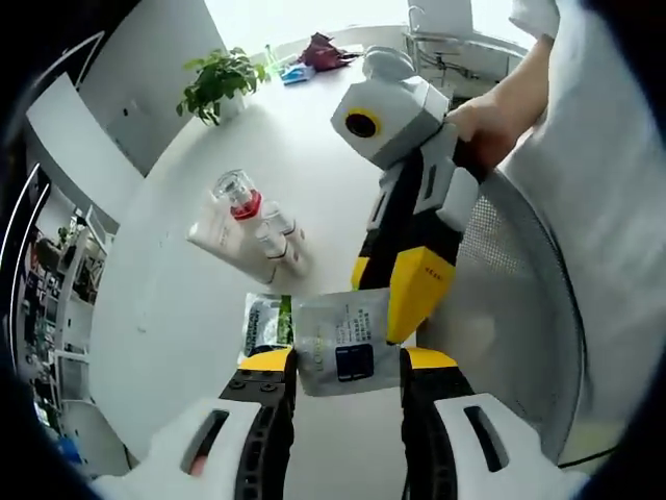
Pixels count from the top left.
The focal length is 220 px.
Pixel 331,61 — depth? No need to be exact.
76 cm, roughly.
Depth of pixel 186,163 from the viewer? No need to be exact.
Around 66 cm.
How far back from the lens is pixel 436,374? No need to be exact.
Estimated at 8 cm.
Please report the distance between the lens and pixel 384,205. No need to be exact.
The camera is 16 cm from pixel 384,205.
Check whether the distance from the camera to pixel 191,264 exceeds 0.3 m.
yes
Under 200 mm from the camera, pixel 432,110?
yes
